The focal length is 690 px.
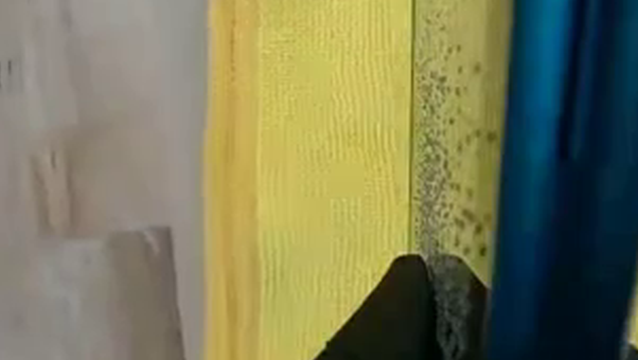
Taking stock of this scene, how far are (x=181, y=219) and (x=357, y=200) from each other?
5.8cm

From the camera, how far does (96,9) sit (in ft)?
0.78

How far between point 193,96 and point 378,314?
16.0 centimetres

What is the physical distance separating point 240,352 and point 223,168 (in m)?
0.06

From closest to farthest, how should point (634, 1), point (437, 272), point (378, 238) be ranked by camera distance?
point (634, 1), point (437, 272), point (378, 238)

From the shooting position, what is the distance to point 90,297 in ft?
0.74

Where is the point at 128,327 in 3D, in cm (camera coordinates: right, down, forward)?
(-5.8, 4.6, 22.2)

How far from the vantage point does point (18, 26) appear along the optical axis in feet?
0.79

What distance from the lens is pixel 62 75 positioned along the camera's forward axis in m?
0.24

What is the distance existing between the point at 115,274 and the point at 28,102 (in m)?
0.06

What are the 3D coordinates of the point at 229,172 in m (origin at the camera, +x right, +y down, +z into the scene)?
(-0.027, -0.002, 0.218)

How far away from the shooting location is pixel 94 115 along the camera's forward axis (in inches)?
9.16

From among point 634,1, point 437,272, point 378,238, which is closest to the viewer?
point 634,1

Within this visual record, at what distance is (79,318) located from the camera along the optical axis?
224 mm

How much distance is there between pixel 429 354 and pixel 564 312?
2.6 cm

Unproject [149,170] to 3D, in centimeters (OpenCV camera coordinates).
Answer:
(-5.3, -0.3, 22.7)

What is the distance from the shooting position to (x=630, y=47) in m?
0.04

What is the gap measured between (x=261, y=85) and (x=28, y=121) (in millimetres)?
80

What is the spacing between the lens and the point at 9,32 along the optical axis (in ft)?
0.79

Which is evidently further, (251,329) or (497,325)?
(251,329)

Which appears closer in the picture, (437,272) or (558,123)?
(558,123)

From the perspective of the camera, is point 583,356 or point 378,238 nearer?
point 583,356

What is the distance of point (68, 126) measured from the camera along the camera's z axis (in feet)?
0.77
